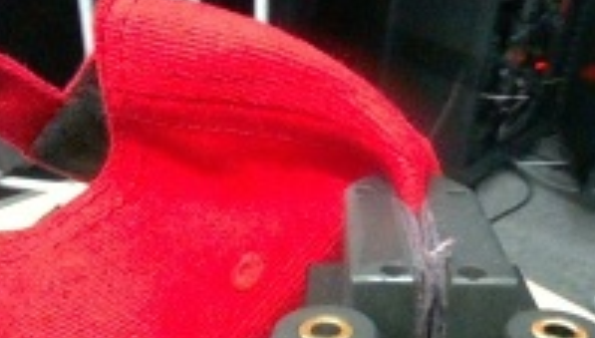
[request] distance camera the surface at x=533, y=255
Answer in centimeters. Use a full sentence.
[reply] The surface at x=533, y=255 lies at roughly 174.6 centimeters from the camera.
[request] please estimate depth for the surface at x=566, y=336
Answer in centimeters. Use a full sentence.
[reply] Looking through the camera, the surface at x=566, y=336 is about 7.0 centimeters away.
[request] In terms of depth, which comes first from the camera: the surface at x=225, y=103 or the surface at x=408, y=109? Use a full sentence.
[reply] Between the surface at x=225, y=103 and the surface at x=408, y=109, the lens is nearest to the surface at x=225, y=103.
